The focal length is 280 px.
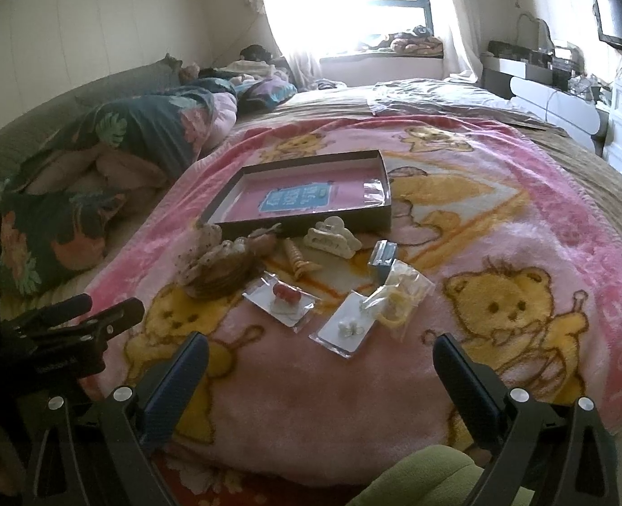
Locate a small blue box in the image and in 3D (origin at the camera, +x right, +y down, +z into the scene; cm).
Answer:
[381,259], at (7.5, 0.7, 29.0)

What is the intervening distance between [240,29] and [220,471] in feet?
10.95

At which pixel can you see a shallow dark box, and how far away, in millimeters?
[323, 223], 364 millimeters

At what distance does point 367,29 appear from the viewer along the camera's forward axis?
7.481 ft

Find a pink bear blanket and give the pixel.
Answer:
(571,214)

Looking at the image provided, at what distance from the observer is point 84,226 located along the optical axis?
46.3 cm

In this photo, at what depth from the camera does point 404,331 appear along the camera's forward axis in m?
0.24

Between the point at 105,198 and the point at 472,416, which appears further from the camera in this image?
the point at 105,198

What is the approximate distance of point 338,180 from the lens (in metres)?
0.52

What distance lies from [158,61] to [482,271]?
2.52 metres

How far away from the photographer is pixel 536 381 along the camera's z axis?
0.558 feet

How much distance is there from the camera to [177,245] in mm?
457

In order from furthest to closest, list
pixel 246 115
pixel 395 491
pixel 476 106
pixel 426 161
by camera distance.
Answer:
pixel 246 115 > pixel 476 106 > pixel 426 161 > pixel 395 491

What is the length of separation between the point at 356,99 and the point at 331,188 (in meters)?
0.96

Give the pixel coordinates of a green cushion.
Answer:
(413, 494)

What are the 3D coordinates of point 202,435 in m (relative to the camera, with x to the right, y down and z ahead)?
(-0.112, 0.184, 0.221)

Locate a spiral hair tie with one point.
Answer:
(296, 258)

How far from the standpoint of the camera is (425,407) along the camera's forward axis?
7.55 inches

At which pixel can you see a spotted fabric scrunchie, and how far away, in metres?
(206, 251), 0.375 metres

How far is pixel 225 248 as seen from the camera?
1.218 ft

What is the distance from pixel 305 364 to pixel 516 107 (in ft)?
4.46

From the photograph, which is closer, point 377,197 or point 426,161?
point 377,197

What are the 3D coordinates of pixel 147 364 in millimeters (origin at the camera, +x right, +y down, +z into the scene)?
(-198, 133, 273)
